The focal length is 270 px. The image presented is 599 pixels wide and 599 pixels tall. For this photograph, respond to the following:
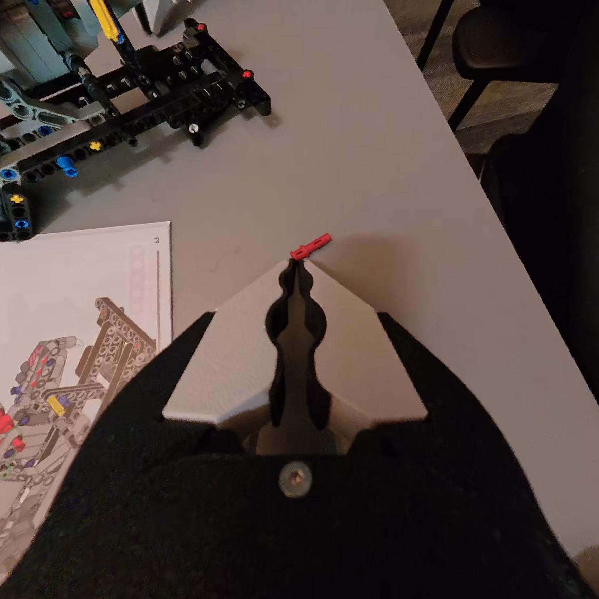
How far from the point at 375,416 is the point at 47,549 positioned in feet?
0.208

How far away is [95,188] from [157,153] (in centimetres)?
4.1

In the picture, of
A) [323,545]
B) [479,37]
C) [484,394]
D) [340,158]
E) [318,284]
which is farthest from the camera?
[479,37]

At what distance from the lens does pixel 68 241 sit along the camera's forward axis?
0.151m

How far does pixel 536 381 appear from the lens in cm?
14.5

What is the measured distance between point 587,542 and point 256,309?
0.187 m

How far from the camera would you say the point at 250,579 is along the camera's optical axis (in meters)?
0.041

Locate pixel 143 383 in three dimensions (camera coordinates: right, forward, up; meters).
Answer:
(-0.041, 0.072, -0.022)

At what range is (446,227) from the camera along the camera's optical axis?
0.529ft

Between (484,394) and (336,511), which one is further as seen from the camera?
(484,394)

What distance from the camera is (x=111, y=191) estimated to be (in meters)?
0.159

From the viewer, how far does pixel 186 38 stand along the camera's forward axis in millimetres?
158

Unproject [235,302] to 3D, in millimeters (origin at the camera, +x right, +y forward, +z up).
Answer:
(-24, 102, -1)

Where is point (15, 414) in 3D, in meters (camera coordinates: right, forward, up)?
(-0.136, 0.132, -0.054)

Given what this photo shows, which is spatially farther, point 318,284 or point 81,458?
point 318,284

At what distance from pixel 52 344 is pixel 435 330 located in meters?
0.200

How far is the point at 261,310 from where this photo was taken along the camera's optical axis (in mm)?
98

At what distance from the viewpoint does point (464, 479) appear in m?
0.055

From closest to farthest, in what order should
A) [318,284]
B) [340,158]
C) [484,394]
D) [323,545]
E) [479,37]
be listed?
[323,545], [318,284], [484,394], [340,158], [479,37]

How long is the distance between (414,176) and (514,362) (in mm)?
119

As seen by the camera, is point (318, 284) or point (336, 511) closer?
point (336, 511)

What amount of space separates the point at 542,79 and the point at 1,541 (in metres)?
0.487

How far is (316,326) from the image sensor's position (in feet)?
0.340
